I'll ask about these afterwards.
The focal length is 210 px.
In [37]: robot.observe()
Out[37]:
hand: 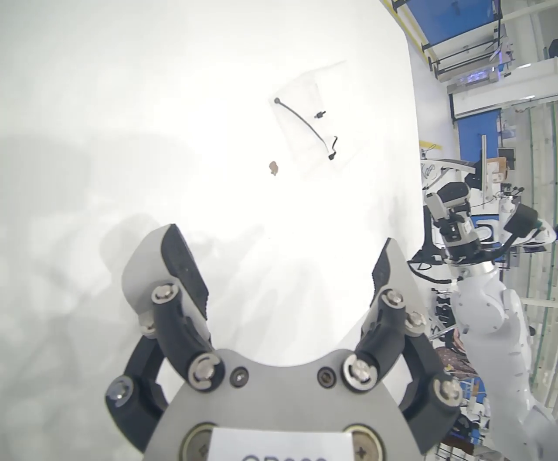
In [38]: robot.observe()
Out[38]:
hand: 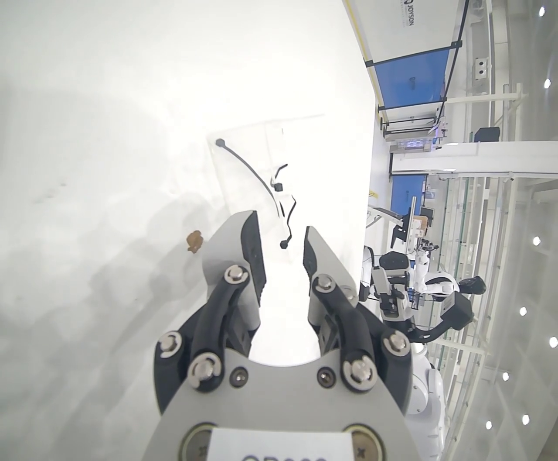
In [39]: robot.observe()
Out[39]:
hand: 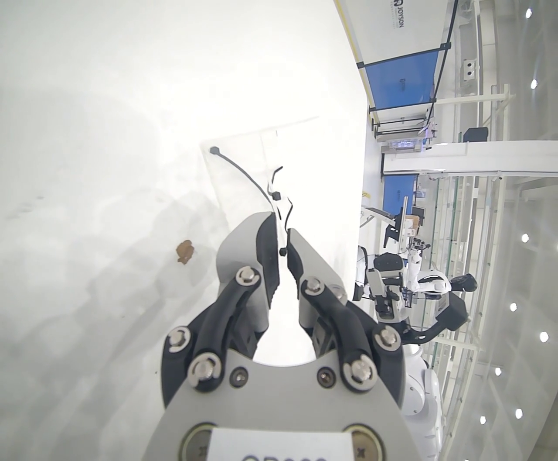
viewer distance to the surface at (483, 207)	4584 millimeters
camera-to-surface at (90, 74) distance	77 millimeters
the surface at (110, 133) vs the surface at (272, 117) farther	the surface at (272, 117)
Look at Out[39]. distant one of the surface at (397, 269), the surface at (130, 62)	the surface at (397, 269)
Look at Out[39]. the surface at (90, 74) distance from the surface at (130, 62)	20 millimeters
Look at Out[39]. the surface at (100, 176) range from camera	85 millimeters
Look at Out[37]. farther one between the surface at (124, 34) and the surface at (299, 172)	the surface at (299, 172)
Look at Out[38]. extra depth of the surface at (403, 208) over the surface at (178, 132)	5289 millimeters
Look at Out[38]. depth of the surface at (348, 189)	423 millimeters
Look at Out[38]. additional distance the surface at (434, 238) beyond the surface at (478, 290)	3370 millimeters
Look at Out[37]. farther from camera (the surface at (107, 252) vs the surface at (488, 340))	the surface at (488, 340)
